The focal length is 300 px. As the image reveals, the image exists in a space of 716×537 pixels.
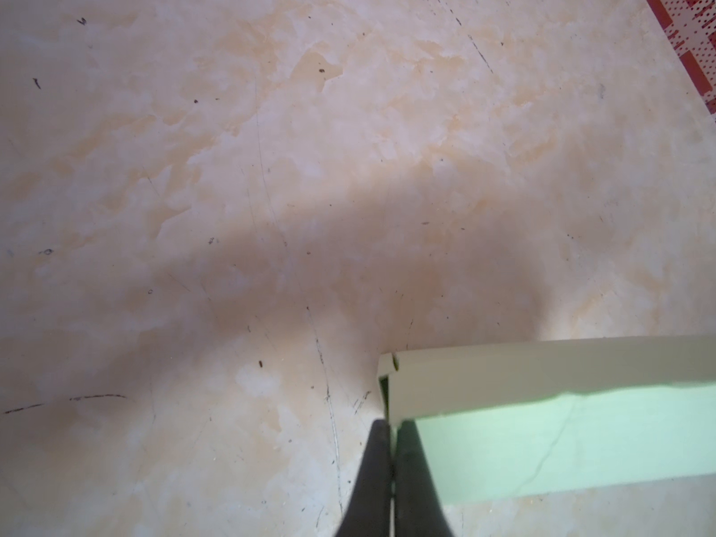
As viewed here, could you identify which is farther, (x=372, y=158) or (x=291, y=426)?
(x=372, y=158)

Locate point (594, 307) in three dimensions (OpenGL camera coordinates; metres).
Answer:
(0.221, -0.034, -0.258)

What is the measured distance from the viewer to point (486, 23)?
0.967ft

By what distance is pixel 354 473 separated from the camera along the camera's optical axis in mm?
192

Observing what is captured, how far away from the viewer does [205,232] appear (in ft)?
0.66

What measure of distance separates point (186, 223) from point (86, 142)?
0.07 meters

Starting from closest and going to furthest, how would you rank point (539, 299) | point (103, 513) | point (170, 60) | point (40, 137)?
1. point (103, 513)
2. point (40, 137)
3. point (170, 60)
4. point (539, 299)

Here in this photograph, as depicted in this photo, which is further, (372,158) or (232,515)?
(372,158)

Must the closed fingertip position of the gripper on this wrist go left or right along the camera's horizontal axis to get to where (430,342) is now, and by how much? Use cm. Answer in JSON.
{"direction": "right", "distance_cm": 4.4}

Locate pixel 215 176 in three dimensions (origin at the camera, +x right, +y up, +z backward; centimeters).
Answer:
(-9.1, 5.6, -20.9)

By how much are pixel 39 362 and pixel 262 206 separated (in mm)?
133

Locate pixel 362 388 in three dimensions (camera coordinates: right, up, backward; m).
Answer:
(0.005, -0.074, -0.202)

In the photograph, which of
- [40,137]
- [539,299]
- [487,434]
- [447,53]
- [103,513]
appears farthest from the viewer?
[447,53]

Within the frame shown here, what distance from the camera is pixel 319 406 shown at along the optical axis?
0.640ft

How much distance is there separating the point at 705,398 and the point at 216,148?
274mm

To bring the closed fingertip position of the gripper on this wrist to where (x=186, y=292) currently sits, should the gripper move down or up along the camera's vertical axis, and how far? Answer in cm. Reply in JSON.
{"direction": "up", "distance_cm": 3.7}

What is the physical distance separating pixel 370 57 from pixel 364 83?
0.083ft

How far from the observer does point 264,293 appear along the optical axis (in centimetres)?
20.1

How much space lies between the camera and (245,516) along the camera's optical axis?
0.18 m

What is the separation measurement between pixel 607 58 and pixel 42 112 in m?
0.53

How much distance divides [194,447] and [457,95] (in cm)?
31.3

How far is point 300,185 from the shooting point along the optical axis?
220 mm

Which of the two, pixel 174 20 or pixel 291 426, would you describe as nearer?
pixel 291 426

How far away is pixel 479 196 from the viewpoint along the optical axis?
0.25 meters

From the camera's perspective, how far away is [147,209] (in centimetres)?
19.7

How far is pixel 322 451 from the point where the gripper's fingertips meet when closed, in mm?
115

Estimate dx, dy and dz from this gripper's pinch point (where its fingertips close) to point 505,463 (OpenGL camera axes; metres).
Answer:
(0.040, -0.012, -0.005)
